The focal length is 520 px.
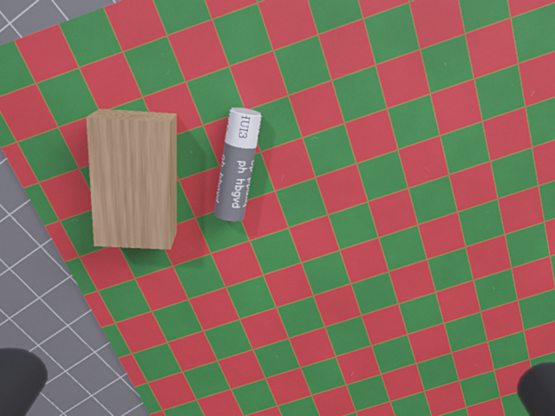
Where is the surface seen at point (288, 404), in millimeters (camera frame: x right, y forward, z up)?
(8, 385, -145)

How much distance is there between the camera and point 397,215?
1.094 feet

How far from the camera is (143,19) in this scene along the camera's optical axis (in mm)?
286

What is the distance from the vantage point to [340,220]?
13.12 inches

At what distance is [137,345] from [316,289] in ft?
0.425

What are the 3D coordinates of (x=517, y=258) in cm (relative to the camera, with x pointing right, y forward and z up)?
(16.1, 34.8, -3.4)

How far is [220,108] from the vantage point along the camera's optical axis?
30.5cm

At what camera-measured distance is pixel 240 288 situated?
0.348m

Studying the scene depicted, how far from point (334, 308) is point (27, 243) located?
20.5 centimetres

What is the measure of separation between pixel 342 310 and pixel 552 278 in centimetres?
14.6

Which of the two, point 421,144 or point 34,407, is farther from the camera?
point 34,407

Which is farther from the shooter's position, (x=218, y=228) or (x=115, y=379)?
(x=115, y=379)

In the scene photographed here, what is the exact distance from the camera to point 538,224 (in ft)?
1.113

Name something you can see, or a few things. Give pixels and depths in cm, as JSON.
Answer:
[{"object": "battery", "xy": [237, 164], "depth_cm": 29.9}, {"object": "block", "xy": [133, 178], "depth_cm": 29.3}]

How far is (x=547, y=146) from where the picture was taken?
32.1cm

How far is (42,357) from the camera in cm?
36.4

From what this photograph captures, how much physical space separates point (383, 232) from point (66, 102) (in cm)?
20.8

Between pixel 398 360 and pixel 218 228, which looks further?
pixel 398 360
